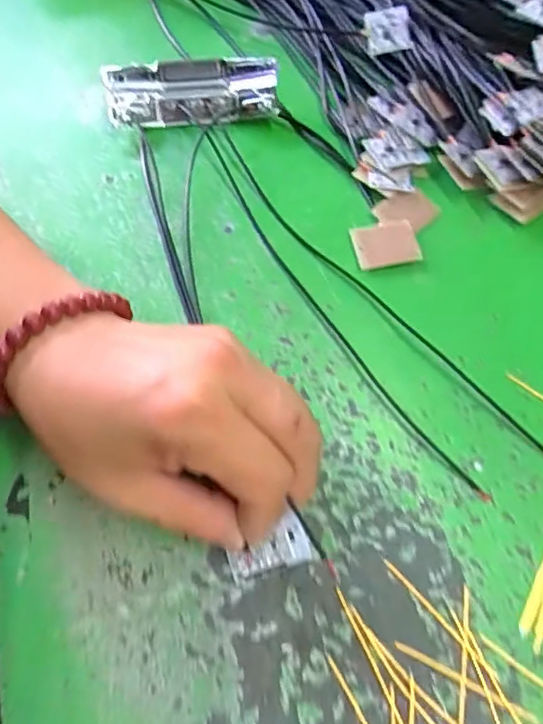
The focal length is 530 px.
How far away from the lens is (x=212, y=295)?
266 millimetres

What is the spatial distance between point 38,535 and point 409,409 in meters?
0.17

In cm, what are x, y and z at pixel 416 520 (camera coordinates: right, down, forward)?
(5.9, 6.5, 21.9)

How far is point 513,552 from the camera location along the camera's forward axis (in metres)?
0.21

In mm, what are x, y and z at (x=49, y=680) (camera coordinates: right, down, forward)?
(-81, 117, 196)

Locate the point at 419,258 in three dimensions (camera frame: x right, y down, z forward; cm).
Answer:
(7.5, -5.3, 27.2)

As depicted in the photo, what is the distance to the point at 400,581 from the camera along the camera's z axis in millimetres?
209

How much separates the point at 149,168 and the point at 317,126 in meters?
0.10

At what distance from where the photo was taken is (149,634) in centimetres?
20.1

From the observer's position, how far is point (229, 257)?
0.28m

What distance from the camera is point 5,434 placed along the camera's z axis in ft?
0.77

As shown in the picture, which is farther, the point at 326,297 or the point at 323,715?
the point at 326,297

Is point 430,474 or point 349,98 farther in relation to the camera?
point 349,98

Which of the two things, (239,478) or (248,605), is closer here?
(239,478)

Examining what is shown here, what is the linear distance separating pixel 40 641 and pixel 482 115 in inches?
12.88

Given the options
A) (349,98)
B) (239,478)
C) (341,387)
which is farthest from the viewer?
(349,98)

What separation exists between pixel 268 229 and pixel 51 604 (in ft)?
0.66

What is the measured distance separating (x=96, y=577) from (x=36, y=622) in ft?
0.09

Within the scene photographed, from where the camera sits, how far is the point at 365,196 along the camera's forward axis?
291 millimetres

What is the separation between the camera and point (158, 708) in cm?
19.2

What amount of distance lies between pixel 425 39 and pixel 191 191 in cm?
17.6

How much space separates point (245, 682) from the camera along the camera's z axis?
196 millimetres

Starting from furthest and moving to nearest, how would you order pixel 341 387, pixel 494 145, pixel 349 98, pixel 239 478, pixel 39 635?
1. pixel 349 98
2. pixel 494 145
3. pixel 341 387
4. pixel 39 635
5. pixel 239 478
